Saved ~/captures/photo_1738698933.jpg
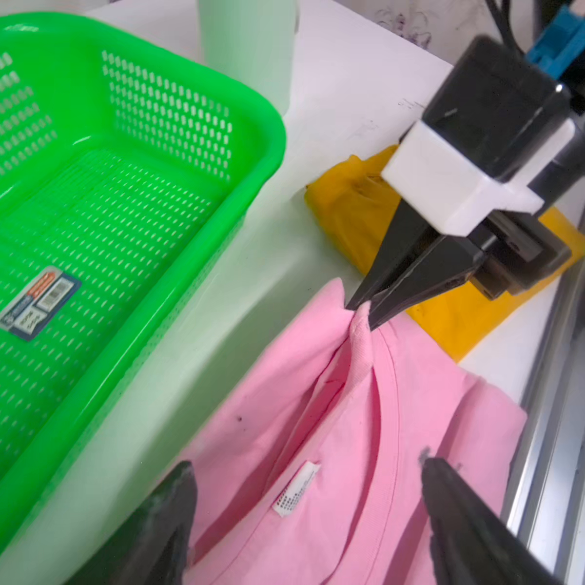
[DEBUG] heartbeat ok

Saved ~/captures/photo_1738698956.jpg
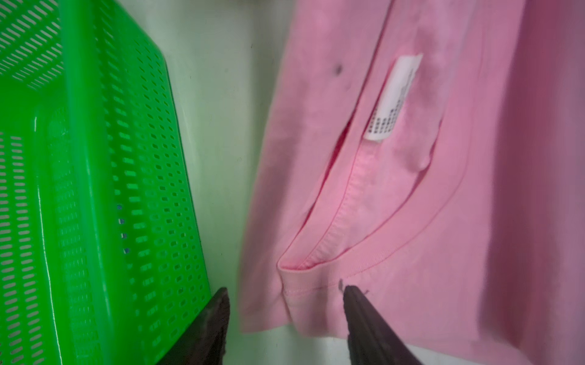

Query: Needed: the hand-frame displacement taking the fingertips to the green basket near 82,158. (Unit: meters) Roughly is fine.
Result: left by 0.09, up by 0.06, forward by 0.02
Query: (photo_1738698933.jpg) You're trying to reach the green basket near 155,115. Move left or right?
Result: left
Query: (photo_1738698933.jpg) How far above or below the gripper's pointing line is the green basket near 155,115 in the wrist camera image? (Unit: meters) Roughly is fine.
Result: up by 0.08
